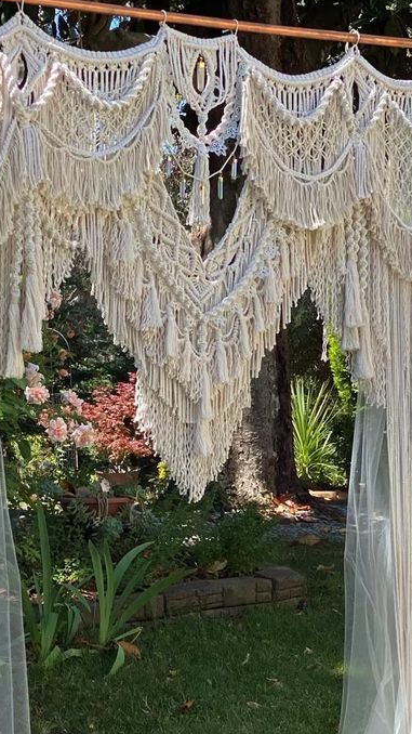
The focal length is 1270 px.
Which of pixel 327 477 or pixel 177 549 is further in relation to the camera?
pixel 327 477

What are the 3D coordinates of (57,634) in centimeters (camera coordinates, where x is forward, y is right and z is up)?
(559, -66, -119)

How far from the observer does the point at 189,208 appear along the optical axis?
296cm

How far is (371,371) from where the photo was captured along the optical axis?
3.40m

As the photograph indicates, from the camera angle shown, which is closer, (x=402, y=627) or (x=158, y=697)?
(x=402, y=627)

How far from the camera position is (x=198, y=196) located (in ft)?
9.59

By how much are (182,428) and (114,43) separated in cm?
397

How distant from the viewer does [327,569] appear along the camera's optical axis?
7.40 meters

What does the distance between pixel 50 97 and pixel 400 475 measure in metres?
1.47

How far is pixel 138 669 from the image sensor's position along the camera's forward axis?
18.0ft

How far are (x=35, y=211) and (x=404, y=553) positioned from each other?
4.83 ft

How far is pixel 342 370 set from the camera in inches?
395

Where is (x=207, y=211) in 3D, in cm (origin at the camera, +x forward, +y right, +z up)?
(297, 0, 35)

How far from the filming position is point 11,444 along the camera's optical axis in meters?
4.98

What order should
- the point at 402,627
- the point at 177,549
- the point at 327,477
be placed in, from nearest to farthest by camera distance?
the point at 402,627
the point at 177,549
the point at 327,477

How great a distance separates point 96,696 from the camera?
5.13m

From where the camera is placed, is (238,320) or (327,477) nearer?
(238,320)

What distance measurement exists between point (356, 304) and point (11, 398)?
154 centimetres

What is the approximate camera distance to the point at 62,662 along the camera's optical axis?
5.43m

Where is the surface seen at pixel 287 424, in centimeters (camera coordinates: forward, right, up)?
(875, 55, -40)

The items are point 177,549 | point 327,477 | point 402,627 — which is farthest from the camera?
point 327,477

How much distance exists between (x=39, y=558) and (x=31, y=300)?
317cm

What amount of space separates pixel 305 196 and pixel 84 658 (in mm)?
3080
